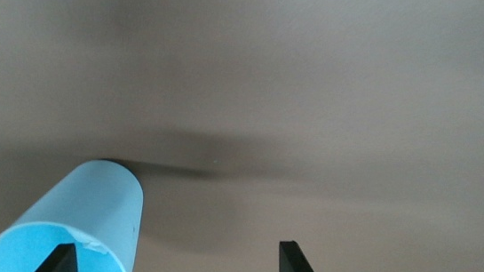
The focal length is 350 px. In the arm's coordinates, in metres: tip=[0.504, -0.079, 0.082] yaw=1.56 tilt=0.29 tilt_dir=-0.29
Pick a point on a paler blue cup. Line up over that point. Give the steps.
Paler blue cup: pixel (91, 211)
Spot straight below the gripper: (195, 159)
Gap right in the picture ≈ -0.051 m
Gap up in the picture ≈ 0.000 m
Picture right, in the arm's axes = (cos(yaw), sin(yaw)) = (cos(1.56), sin(1.56)) = (0.011, 1.000)
Picture up, in the arm's axes = (-sin(yaw), cos(yaw)) = (-1.000, 0.011)
Move = gap right * picture right + gap up * picture up = -0.051 * (0.011, 1.000) + 0.000 * (-1.000, 0.011) = (-0.001, -0.051) m
New position = tip + move = (0.504, -0.079) + (-0.001, -0.051) = (0.503, -0.130) m
Distance to move = sqrt((-0.001)^2 + (-0.051)^2) = 0.051 m
Lined up to begin with (within 0.02 m)? 0.051 >= 0.02, so no
